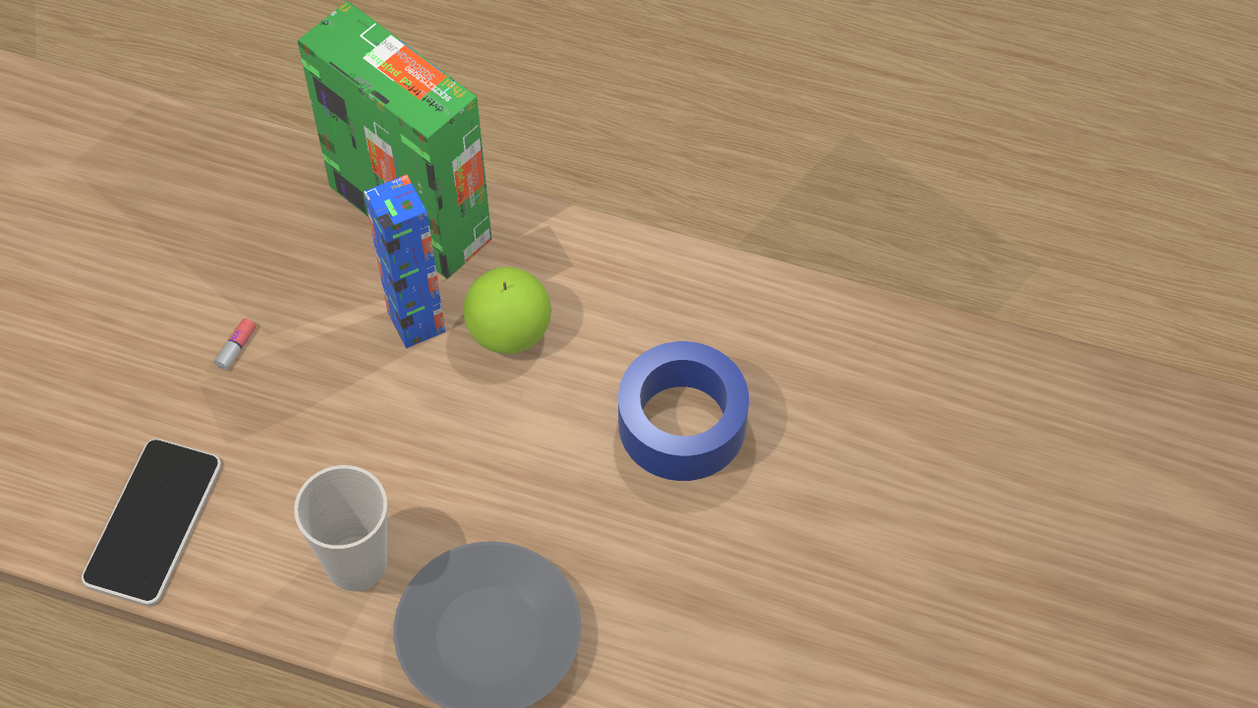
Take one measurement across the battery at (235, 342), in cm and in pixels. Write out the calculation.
Real span ≈ 5.1 cm
Edges: (220, 367), (250, 321)
Span in pixels = √((250 - 220)² + (367 - 321)²) = 55 px
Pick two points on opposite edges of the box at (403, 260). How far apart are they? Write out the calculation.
Real span ≈ 4.9 cm
Edges: (378, 266), (433, 255)
Span in pixels = √((433 - 378)² + (266 - 255)²) = 56 px
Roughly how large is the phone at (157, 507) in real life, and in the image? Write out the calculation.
Real span ≈ 14.6 cm
Edges: (116, 596), (186, 446)
Span in pixels = √((186 - 116)² + (596 - 446)²) = 166 px
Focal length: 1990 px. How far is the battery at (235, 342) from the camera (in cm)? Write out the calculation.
Depth = focal length · real span / span in pixels = 1990 · 5.1 / 55 = 184.5 cm
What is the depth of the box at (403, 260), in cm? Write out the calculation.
Depth = focal length · real span / span in pixels = 1990 · 4.9 / 56 = 174.1 cm
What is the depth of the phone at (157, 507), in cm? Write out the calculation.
Depth = focal length · real span / span in pixels = 1990 · 14.6 / 166 = 175.0 cm
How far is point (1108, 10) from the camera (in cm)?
318.4
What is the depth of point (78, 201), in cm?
189.0
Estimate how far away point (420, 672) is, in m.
1.632
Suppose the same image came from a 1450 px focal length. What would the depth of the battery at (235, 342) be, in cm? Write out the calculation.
Depth = focal length · real span / span in pixels = 1450 · 5.1 / 55 = 134.5 cm
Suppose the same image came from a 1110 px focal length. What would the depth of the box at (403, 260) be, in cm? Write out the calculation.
Depth = focal length · real span / span in pixels = 1110 · 4.9 / 56 = 97.1 cm
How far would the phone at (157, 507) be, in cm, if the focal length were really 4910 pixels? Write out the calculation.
Depth = focal length · real span / span in pixels = 4910 · 14.6 / 166 = 431.8 cm
